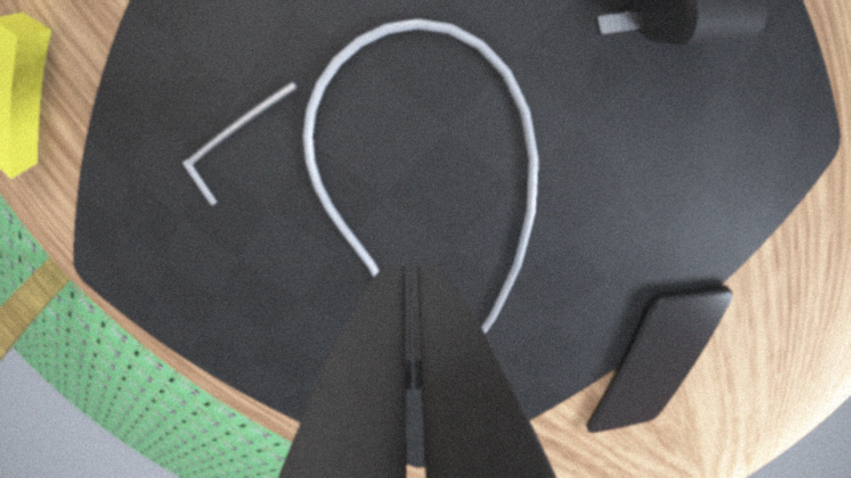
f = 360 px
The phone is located 194 mm from the end effector's fingertips.
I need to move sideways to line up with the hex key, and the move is 76 mm left.
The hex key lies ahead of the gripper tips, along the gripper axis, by 50 mm.
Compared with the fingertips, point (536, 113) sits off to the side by 49 mm right.
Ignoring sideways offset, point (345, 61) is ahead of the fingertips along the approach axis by 50 mm.
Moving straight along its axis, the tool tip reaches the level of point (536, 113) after 47 mm.
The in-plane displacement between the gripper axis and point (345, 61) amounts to 24 mm left and 61 mm up.
